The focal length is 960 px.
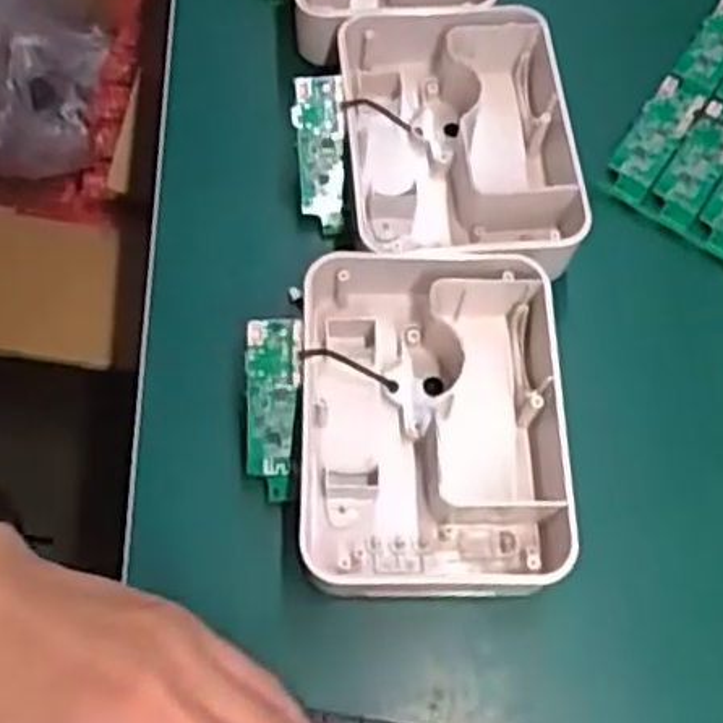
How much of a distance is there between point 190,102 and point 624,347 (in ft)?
0.957

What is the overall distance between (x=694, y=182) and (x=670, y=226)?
0.026m

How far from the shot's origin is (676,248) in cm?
44.4

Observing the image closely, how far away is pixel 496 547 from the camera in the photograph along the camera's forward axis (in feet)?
1.261

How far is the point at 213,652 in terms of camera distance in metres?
0.324

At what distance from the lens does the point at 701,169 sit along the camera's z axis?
1.483 feet

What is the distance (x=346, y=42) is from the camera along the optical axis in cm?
43.6

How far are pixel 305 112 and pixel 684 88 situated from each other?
0.194 meters

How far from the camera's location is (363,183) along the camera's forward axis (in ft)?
1.422

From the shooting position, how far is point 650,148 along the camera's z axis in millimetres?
456

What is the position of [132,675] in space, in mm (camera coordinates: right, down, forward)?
(-68, 90, 298)

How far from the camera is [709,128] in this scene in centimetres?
45.9

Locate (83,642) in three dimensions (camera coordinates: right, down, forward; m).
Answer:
(-0.084, 0.083, 0.304)

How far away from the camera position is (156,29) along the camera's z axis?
3.337 feet

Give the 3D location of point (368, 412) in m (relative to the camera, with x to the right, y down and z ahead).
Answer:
(0.003, 0.019, 0.402)
